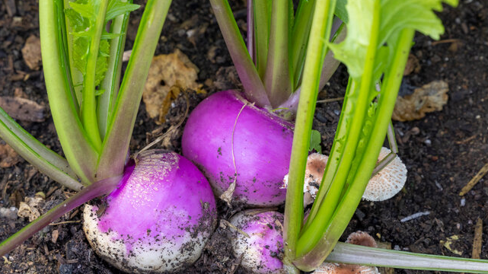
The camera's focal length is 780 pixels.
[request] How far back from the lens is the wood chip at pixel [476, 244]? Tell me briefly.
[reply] Maybe 42.9 centimetres.
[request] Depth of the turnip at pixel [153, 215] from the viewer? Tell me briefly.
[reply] 39.3 centimetres, roughly.
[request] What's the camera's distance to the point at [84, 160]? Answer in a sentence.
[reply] Its depth is about 38.7 centimetres.
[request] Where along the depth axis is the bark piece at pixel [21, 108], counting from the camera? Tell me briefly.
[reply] Estimated at 47.3 centimetres.
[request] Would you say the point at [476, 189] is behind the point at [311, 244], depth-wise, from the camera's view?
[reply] yes
